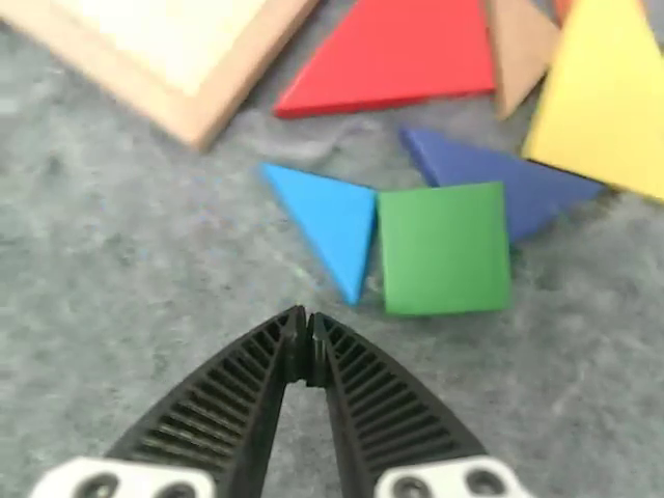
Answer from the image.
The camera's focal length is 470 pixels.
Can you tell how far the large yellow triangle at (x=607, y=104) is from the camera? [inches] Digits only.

5.8

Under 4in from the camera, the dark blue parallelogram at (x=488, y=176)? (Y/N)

N

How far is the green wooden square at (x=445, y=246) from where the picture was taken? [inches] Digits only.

5.2

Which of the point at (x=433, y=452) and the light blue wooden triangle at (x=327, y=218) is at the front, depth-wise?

point at (x=433, y=452)

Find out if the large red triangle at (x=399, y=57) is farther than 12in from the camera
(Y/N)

N

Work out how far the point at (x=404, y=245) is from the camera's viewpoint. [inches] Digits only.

5.2

